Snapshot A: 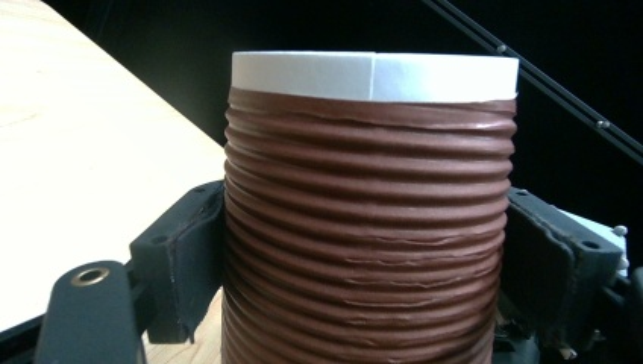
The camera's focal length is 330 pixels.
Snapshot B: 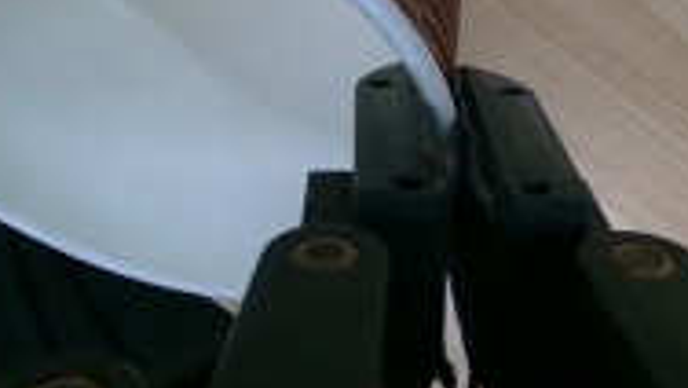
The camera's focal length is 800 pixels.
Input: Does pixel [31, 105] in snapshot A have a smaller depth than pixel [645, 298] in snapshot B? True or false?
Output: False
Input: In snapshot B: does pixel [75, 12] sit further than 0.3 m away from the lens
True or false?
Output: False
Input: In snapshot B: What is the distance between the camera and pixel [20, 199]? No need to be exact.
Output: ~0.16 m
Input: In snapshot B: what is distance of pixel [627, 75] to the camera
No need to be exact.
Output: ~0.20 m
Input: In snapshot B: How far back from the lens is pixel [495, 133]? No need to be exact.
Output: ~0.09 m
